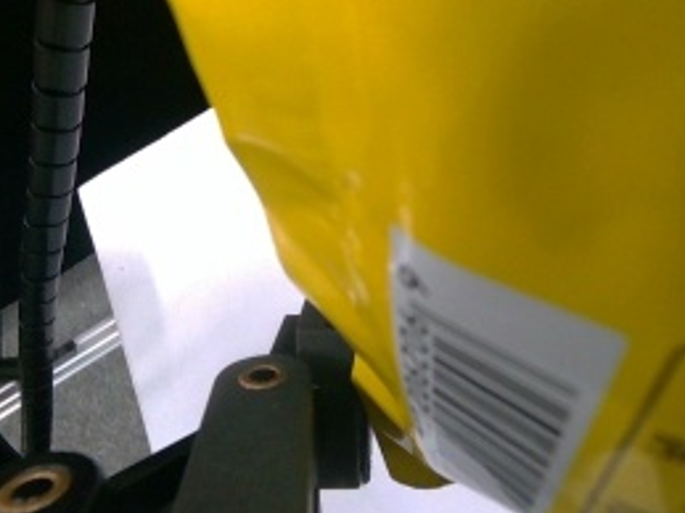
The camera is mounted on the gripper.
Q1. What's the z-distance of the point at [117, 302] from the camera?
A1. 32.1 centimeters

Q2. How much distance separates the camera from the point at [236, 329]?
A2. 27.9 centimeters

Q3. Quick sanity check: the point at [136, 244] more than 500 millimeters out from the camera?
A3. No

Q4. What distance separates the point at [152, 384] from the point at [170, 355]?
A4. 1.5 centimeters

